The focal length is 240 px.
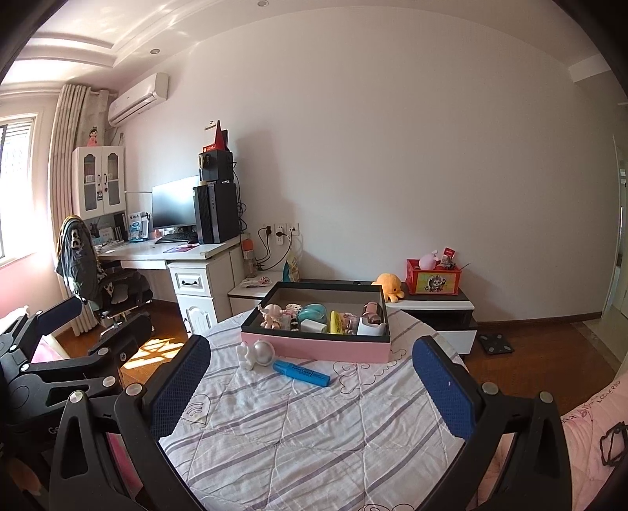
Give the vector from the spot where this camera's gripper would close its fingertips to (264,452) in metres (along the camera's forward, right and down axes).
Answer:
(0.110, -0.058, 0.195)

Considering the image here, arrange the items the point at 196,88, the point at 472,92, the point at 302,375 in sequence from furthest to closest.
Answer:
the point at 196,88 > the point at 472,92 > the point at 302,375

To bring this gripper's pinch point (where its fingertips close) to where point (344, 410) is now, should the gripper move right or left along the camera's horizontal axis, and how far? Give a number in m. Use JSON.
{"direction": "right", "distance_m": 0.050}

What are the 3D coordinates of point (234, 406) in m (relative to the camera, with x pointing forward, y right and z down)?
(0.317, -0.114, 0.210)

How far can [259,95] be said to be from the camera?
139.2 centimetres

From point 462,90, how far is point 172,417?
199.4 centimetres

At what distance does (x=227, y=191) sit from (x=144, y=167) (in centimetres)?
116.5

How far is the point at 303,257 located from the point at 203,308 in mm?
750

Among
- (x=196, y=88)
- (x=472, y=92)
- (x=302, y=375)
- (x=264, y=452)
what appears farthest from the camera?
(x=196, y=88)

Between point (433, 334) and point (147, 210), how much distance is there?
7.861 feet

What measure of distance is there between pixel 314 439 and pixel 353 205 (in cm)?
142.3

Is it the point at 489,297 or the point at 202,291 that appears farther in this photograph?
the point at 489,297

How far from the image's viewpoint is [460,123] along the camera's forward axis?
3.847 feet

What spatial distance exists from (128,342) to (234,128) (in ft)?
5.938

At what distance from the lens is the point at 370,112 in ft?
4.262

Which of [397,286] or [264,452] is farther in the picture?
[397,286]

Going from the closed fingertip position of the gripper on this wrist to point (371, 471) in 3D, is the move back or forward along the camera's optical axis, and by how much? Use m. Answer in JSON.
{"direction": "forward", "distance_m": 0.076}

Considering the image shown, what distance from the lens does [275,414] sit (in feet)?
1.000

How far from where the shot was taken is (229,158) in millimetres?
1430

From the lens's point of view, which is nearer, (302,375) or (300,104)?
(302,375)

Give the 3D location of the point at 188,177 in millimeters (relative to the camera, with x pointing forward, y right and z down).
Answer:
(1512, -880, -663)

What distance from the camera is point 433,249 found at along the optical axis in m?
1.473

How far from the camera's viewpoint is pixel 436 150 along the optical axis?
1281 mm

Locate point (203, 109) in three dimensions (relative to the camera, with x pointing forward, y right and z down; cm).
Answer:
(149.0, -85.0, -127.7)

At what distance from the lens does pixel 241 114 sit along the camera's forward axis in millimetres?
1458

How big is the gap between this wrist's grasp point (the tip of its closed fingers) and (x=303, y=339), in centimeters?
30.7

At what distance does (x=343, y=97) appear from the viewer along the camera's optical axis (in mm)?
1299
